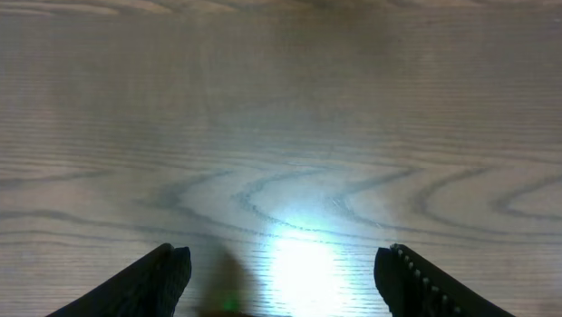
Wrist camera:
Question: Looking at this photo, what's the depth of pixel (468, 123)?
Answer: 33.3 cm, roughly.

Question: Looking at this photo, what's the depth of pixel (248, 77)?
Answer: 33.6 cm, roughly.

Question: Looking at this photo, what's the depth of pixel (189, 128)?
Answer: 34.5 cm, roughly.

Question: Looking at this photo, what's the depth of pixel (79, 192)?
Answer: 36.0 cm, roughly.

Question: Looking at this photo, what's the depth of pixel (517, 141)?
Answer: 33.3 cm, roughly.

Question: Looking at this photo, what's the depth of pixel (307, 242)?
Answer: 35.6 cm, roughly.

